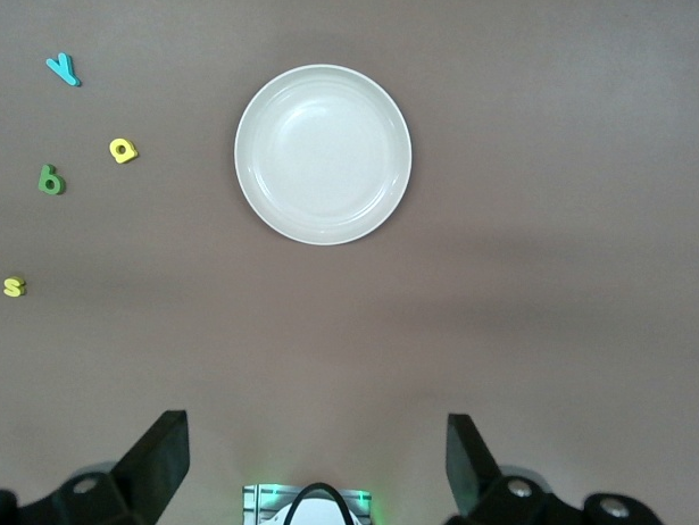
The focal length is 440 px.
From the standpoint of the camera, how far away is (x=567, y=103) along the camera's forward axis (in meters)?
0.500

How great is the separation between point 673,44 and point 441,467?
61.6 cm

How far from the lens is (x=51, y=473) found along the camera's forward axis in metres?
0.654

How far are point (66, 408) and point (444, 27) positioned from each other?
0.701 m

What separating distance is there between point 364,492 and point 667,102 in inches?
25.94

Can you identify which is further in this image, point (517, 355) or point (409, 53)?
point (517, 355)

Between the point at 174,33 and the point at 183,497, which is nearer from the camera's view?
the point at 174,33

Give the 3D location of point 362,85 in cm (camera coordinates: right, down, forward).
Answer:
(1.4, -19.2, 47.7)

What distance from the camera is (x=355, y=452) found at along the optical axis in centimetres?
64.6

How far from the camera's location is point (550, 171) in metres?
0.522

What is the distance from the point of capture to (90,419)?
0.625 meters

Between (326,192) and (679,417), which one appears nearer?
(326,192)

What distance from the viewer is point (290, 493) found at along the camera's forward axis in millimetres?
669

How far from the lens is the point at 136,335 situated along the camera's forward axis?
0.586 meters

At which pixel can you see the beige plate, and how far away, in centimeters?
[323, 156], 51.2 centimeters

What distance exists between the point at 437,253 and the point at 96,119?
432 mm

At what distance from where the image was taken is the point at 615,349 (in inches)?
23.43

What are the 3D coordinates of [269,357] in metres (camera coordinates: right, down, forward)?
(-0.108, 0.129, 0.596)
